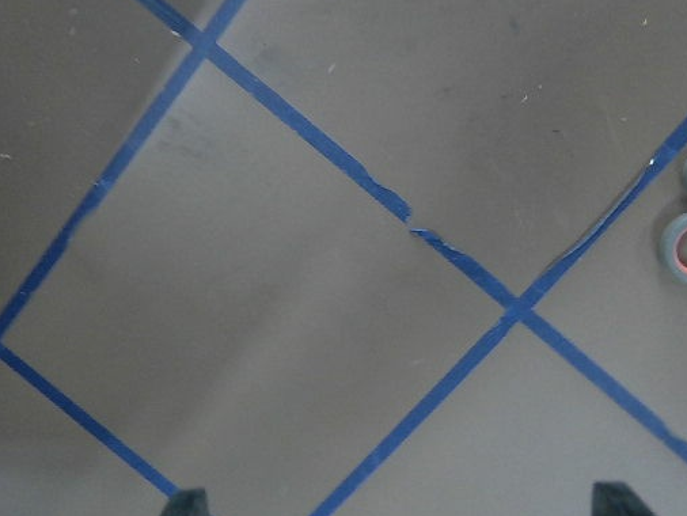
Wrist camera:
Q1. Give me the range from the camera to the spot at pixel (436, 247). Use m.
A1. 0.365 metres.

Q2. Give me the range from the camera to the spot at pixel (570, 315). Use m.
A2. 0.362 metres.

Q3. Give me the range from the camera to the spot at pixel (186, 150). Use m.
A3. 0.374 metres.

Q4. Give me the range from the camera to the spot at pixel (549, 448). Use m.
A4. 0.376 metres.

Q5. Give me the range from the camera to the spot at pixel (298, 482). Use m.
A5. 0.400 metres.

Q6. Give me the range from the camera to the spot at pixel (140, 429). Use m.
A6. 0.408 metres.

